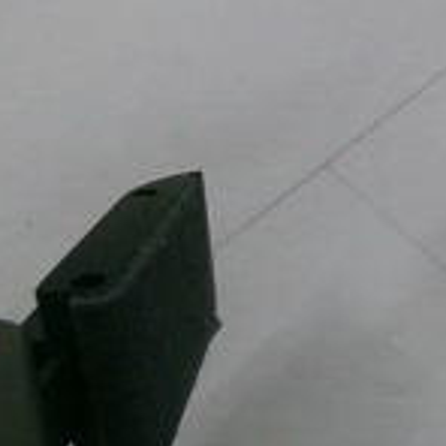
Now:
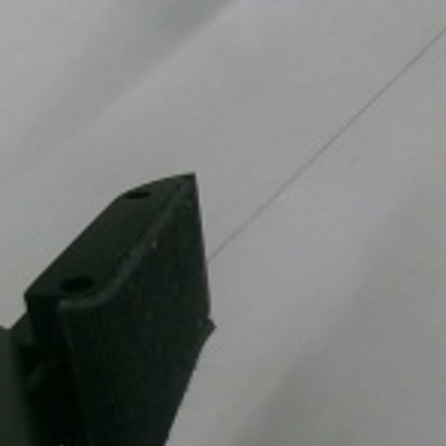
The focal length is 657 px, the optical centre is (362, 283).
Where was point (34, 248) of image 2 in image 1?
[293, 29]
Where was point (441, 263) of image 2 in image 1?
out of view
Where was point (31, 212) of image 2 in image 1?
[289, 1]
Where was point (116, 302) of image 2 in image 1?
on the gripper
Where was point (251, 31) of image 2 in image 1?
out of view
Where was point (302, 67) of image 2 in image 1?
out of view
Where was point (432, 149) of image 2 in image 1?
out of view
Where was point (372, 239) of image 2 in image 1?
out of view
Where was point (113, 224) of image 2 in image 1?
on the gripper
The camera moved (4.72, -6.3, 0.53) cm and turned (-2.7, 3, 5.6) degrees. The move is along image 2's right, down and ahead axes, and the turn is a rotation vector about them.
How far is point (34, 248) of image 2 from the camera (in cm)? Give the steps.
In image 1: (293, 29)
Lens distortion: small
With the camera's turn undone = (293, 29) rotated by (2.7, -3, -5.6) degrees = (230, 1)
Shift in y = 1 - 248 = -247 px
Pixels from centre = 1 - 283 = -282 px
Depth = (focal length × move down - pixels from centre × move ahead) / shift = (657 × (-6.3) - (-282) × 0.53) / (-247) = (-4139.1 - (-149.46)) / (-247) = -3989.64 / (-247) = 16.2 cm
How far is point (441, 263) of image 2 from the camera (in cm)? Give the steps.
In image 1: out of view, so can't triangulate
Estimated depth ≈ 16.3 cm
